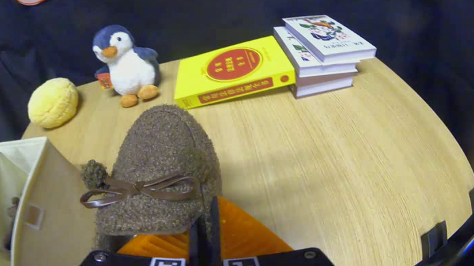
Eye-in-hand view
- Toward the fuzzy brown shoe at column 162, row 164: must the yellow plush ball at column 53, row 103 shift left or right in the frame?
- right
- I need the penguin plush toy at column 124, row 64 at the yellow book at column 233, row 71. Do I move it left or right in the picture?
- right
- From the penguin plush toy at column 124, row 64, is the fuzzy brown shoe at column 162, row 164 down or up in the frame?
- down
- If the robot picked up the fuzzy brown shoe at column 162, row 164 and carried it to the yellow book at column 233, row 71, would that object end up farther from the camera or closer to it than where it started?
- farther
